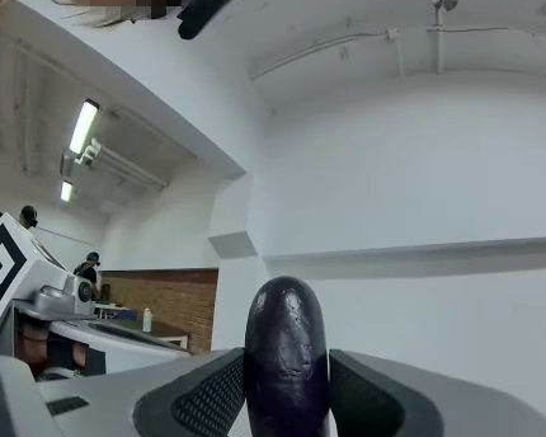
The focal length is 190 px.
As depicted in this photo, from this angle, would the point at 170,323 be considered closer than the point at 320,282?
No

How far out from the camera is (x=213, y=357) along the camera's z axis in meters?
0.084

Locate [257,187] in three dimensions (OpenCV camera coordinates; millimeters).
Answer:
(-132, -261, 1616)

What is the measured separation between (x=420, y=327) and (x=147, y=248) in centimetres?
363.8

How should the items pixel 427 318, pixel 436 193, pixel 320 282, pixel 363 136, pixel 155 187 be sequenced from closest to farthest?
pixel 427 318, pixel 436 193, pixel 320 282, pixel 363 136, pixel 155 187

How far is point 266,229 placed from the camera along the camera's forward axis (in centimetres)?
154.8

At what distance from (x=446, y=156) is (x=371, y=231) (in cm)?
76.9

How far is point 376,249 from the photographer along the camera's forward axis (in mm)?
1058

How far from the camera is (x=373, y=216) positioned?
44.36 inches

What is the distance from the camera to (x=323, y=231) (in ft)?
4.172

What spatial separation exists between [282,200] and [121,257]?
13.763ft

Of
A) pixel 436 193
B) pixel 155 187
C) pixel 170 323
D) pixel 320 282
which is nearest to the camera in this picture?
pixel 436 193

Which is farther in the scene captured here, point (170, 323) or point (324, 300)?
point (170, 323)

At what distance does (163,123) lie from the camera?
129.3 centimetres

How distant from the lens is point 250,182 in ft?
5.250

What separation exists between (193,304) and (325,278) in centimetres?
159.3

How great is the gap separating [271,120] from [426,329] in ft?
8.062

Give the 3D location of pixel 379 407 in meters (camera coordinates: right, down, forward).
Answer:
(0.042, 0.073, 0.046)

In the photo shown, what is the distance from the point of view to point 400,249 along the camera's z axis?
101.1 centimetres

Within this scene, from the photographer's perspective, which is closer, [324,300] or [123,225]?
[324,300]

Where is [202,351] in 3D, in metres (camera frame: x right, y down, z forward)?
(-0.777, 1.363, 1.659)

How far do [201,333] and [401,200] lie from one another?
2.204 meters

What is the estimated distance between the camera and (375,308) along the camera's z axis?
101.5 centimetres
